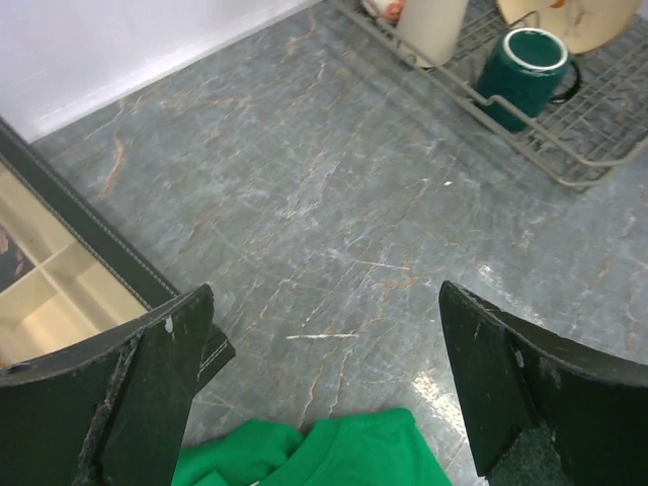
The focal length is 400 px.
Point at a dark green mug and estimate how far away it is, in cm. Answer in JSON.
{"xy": [524, 63], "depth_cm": 42.2}
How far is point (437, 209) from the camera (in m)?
0.447
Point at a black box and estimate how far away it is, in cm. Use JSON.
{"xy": [71, 273], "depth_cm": 37.2}
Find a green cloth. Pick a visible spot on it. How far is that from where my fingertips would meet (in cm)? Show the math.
Where the fingertips would meet: at (325, 294), depth ≈ 14.9 cm
Green cloth: at (334, 456), depth ≈ 31.1 cm
Forward = object depth − fingertip depth = 31.1 − 14.9 = 16.2 cm
Right of the fingertips ≈ 0.5 cm
Down from the fingertips ≈ 14.8 cm
Straight-line distance = √(forward² + right² + down²) = √(16.2² + 0.5² + 14.8²) = 21.9 cm
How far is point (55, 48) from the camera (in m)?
0.429
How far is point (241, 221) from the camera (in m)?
0.427
